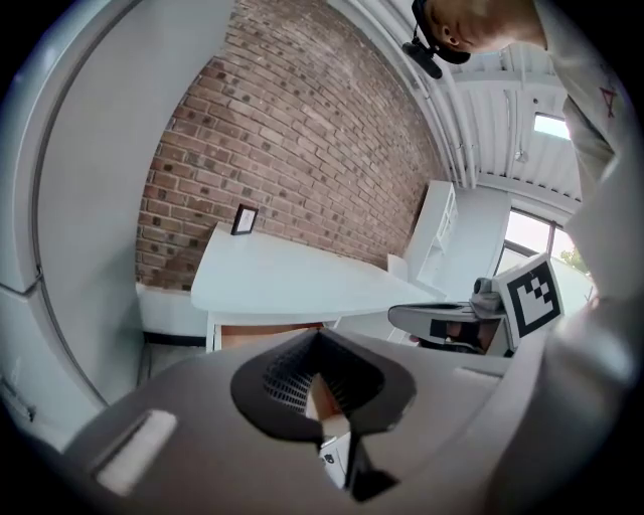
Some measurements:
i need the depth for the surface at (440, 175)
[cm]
Maybe 178.4 cm.

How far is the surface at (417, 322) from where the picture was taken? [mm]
The surface at (417, 322) sits about 144 mm away.

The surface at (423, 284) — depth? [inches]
Estimated at 56.4 in.

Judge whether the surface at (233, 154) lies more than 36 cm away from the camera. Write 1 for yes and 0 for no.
1

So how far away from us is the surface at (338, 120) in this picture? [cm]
It's roughly 73.9 cm from the lens.

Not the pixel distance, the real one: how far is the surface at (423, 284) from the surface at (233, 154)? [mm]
Straight line: 1886 mm.

